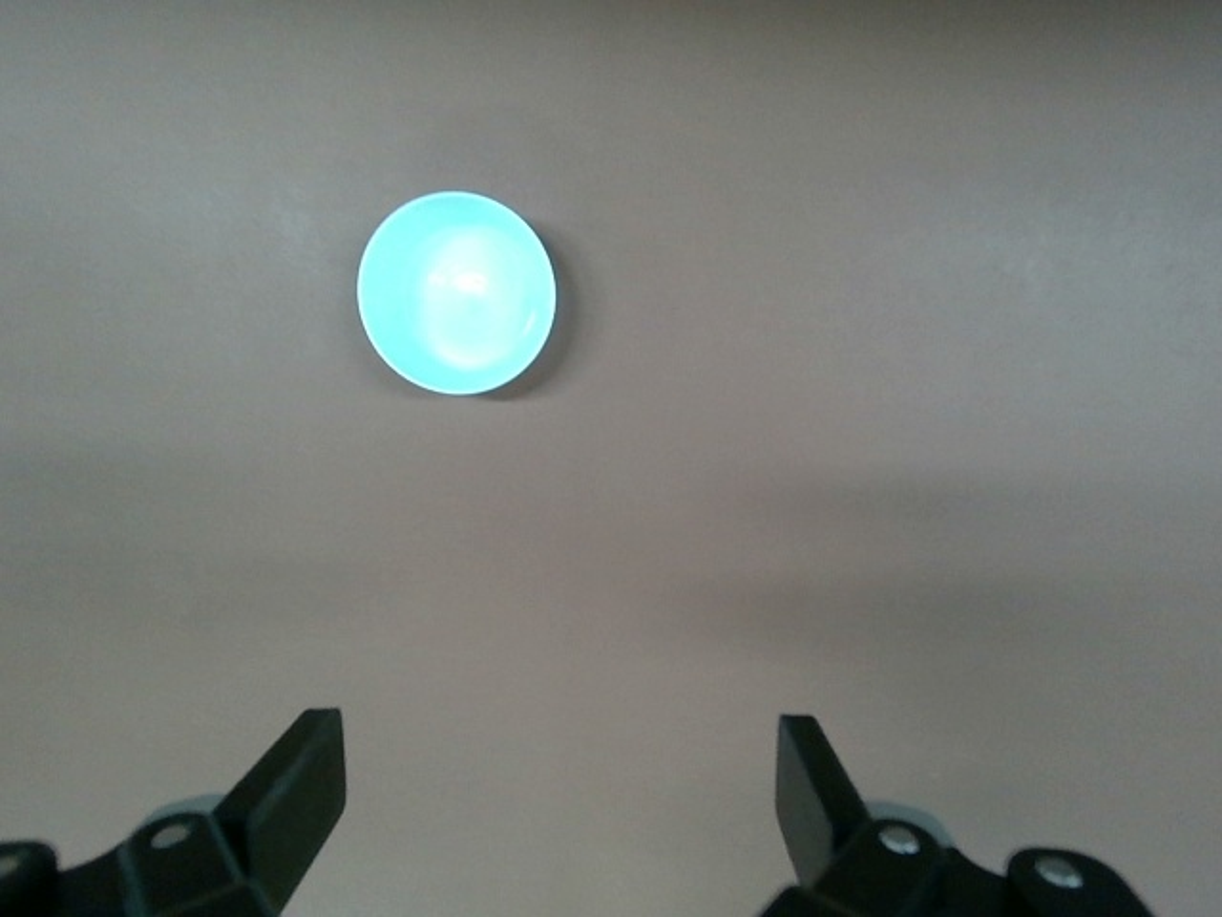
Side to side, the width of the blue bowl is about 12.0 cm.
The depth of the blue bowl is 48.5 cm.
